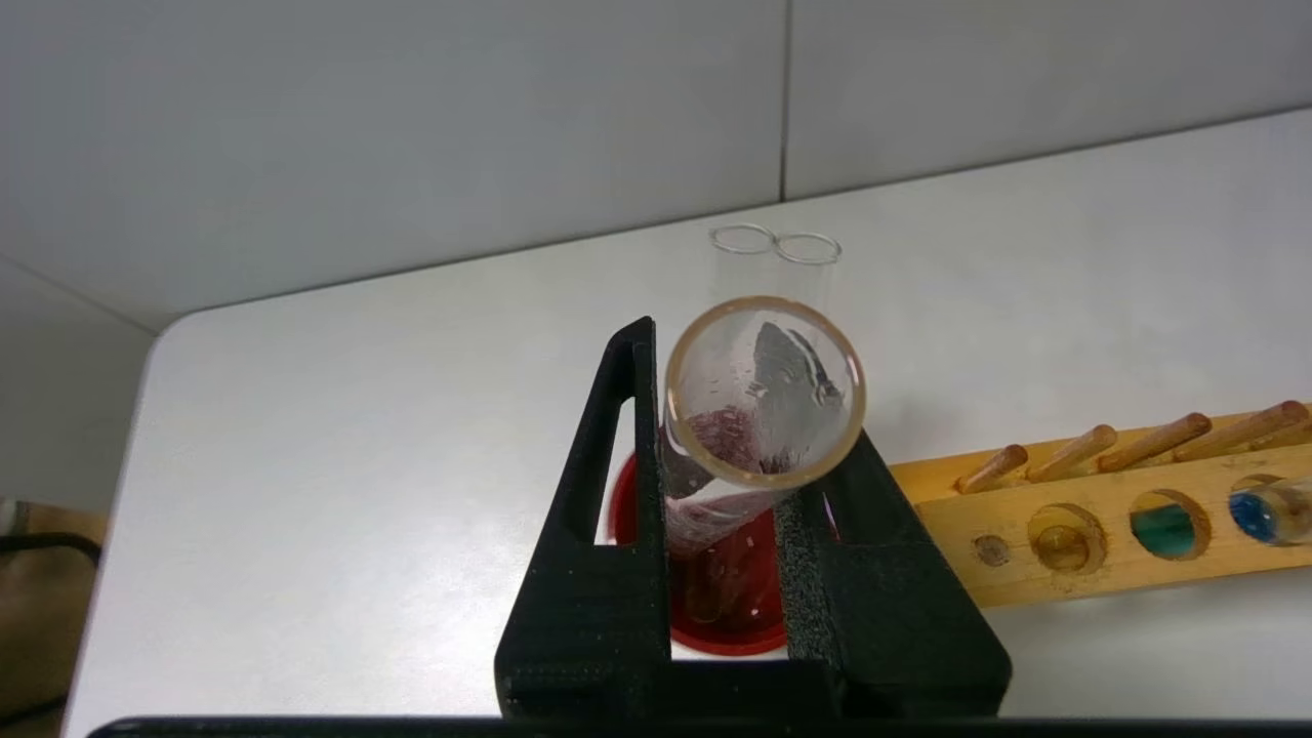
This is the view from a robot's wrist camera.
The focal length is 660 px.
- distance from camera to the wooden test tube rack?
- 0.210 m
